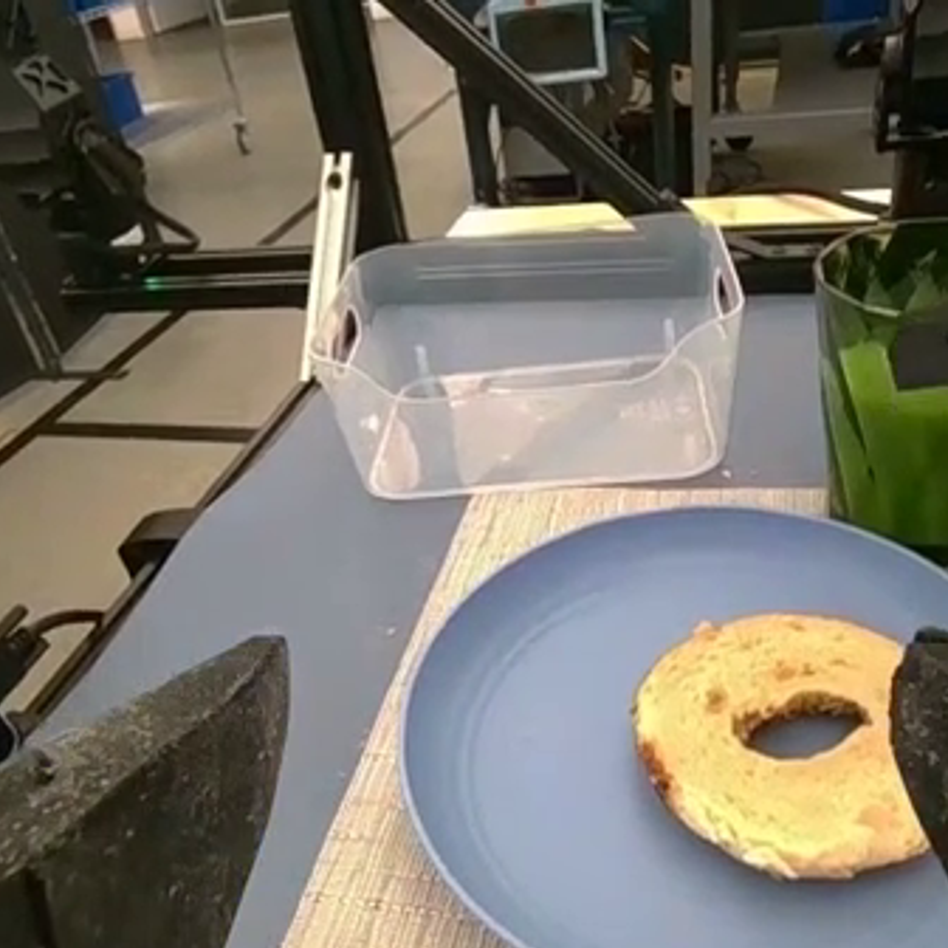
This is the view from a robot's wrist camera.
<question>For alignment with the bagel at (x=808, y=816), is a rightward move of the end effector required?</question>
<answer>Yes.</answer>
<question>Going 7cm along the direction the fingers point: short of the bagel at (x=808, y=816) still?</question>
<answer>Yes.</answer>
